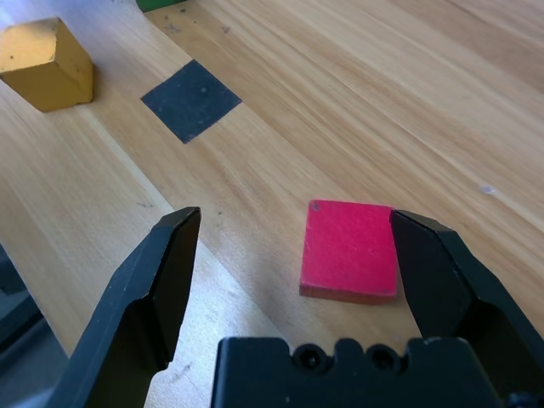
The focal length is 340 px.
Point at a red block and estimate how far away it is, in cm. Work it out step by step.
Pixel: (350, 259)
Edges: (347, 301), (356, 203)
Apparent span = √((356 − 347)² + (301 − 203)²) = 98 px
True span ≈ 4.8 cm
Depth = focal length × true span / apparent span = 340 × 4.8 / 98 = 16.7 cm
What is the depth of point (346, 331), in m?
0.165
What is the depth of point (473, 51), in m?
0.226
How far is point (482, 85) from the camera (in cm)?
21.5
